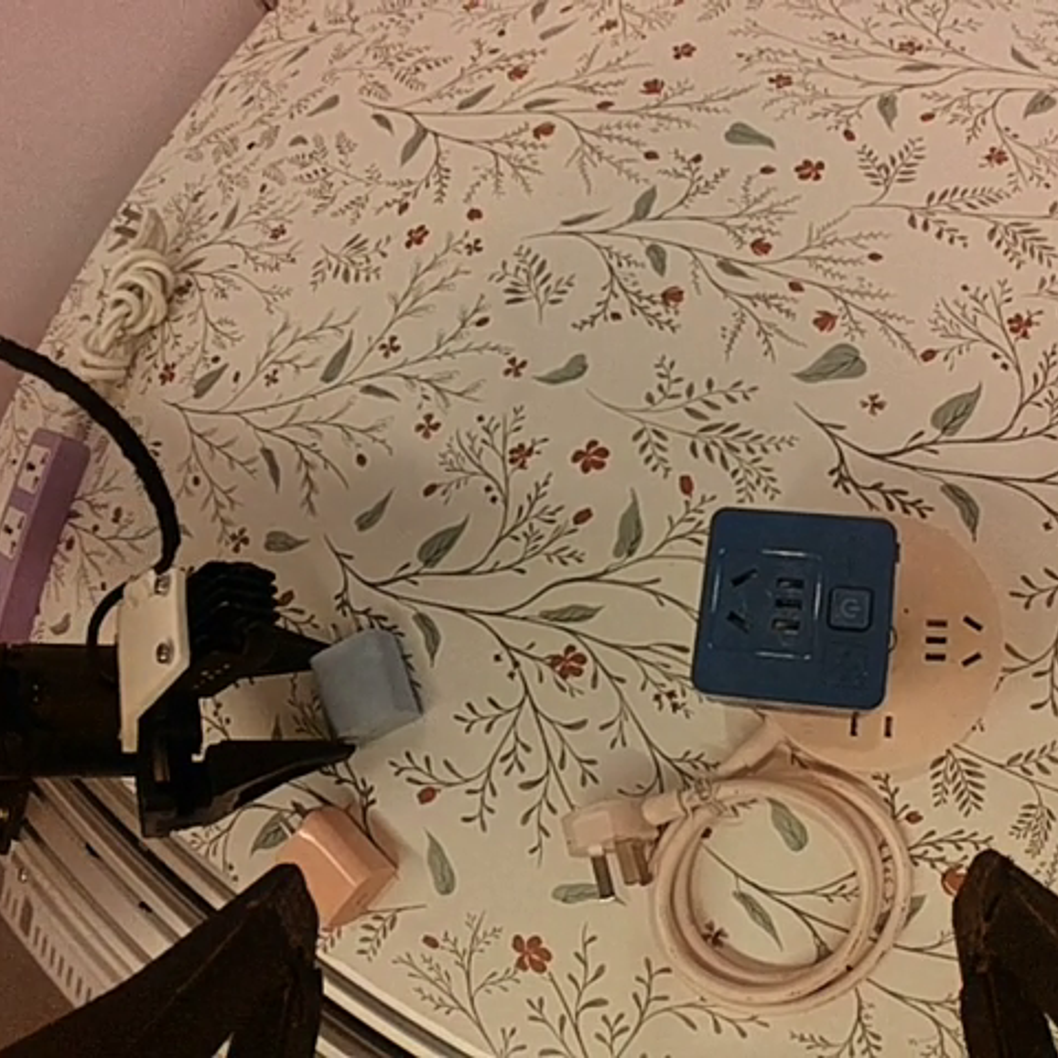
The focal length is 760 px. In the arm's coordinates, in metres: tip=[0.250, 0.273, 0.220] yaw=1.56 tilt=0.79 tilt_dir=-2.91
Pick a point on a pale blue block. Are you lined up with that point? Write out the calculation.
Pale blue block: at (362, 673)
Where the gripper would land, going straight down: (761, 817)
Offset right in the picture ≈ -0.170 m
Offset up in the picture ≈ 0.063 m
Picture right, in the arm's axes = (cos(yaw), sin(yaw)) = (cos(1.56), sin(1.56)) = (0.011, 1.000)
Picture up, in the arm's axes = (-sin(yaw), cos(yaw)) = (-1.000, 0.011)
Move = offset right * picture right + offset up * picture up = -0.170 * (0.011, 1.000) + 0.063 * (-1.000, 0.011) = (-0.065, -0.169) m
Target = tip + move = (0.250, 0.273) + (-0.065, -0.169) = (0.185, 0.104) m
Distance to move = sqrt((-0.065)^2 + (-0.169)^2) = 0.181 m
Lined up (within 0.02 m)? 0.181 >= 0.02, so no
